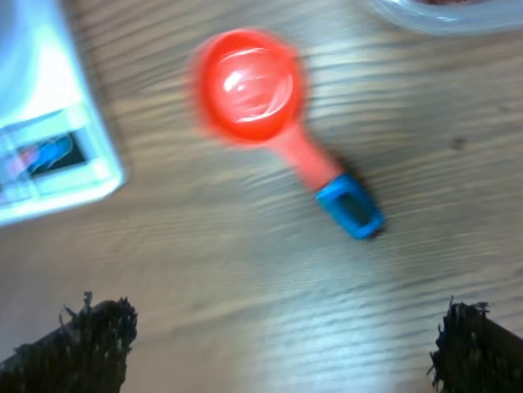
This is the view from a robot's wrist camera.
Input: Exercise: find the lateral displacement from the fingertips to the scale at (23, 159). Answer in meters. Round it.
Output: 0.19 meters to the left
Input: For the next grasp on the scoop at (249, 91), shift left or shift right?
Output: left
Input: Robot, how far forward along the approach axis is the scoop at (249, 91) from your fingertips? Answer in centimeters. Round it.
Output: 15 centimeters
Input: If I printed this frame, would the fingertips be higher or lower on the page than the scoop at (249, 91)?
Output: lower
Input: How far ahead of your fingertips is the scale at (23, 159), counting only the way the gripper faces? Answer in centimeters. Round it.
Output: 17 centimeters
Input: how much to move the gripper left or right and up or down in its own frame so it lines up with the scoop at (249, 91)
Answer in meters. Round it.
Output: 0.03 meters to the left, then 0.03 meters up
